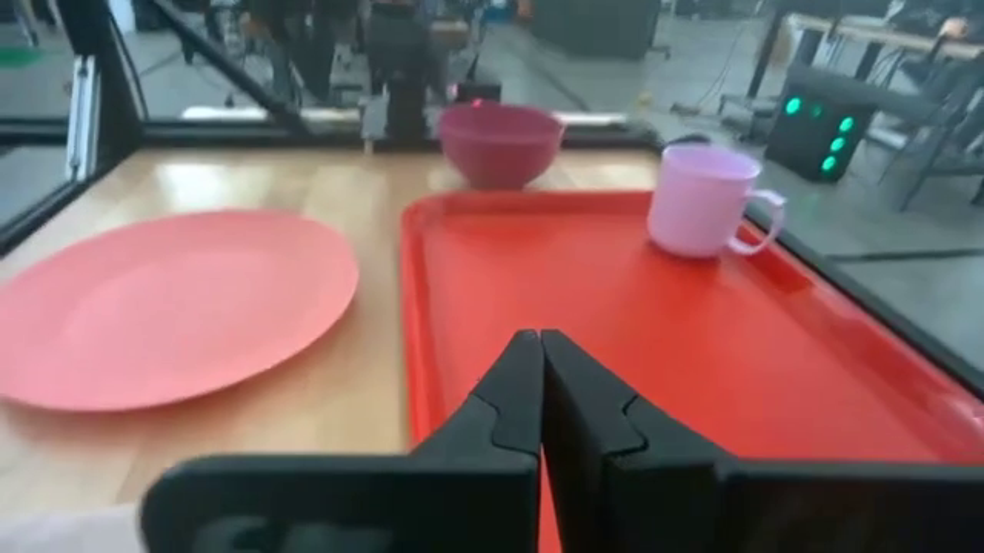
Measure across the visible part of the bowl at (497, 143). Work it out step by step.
Actual span ≈ 13.6 cm
Edge pixels: (439, 139), (555, 154)
Span in pixels = √((555 - 439)² + (154 - 139)²) = 117 px
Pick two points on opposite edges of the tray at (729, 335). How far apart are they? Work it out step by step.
Actual span ≈ 36.9 cm
Edge pixels: (404, 308), (895, 336)
Span in pixels = √((895 - 404)² + (336 - 308)²) = 492 px
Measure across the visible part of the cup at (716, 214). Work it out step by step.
Actual span ≈ 10.8 cm
Edge pixels: (707, 258), (730, 151)
Span in pixels = √((730 - 707)² + (258 - 151)²) = 109 px
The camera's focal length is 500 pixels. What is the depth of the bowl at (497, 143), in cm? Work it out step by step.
Depth = focal length · actual span / span in pixels = 500 · 13.6 / 117 = 58.1 cm
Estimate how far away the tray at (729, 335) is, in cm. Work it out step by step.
Depth = focal length · actual span / span in pixels = 500 · 36.9 / 492 = 37.5 cm
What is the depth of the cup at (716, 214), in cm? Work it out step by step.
Depth = focal length · actual span / span in pixels = 500 · 10.8 / 109 = 49.5 cm
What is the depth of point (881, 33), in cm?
314.8
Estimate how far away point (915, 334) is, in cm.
38.2
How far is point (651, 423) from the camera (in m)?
0.066
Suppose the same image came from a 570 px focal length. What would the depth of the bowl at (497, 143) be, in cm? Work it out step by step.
Depth = focal length · actual span / span in pixels = 570 · 13.6 / 117 = 66.3 cm
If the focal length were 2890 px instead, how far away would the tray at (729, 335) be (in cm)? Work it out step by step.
Depth = focal length · actual span / span in pixels = 2890 · 36.9 / 492 = 216.8 cm
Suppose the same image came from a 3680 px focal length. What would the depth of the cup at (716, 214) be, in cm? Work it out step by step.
Depth = focal length · actual span / span in pixels = 3680 · 10.8 / 109 = 364.6 cm
